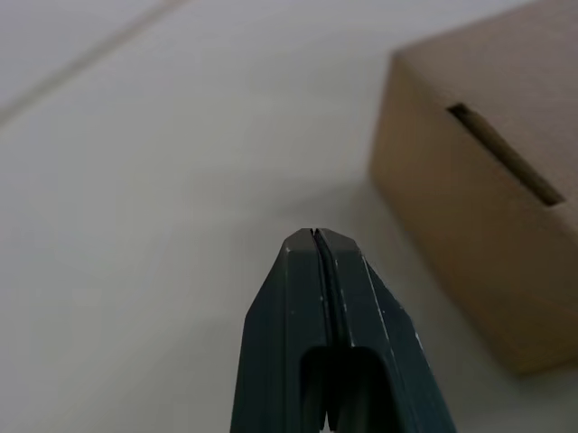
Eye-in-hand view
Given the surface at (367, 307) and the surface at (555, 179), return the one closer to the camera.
surface at (367, 307)

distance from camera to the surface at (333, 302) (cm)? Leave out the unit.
6.3

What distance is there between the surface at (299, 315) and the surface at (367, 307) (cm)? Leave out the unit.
1.2

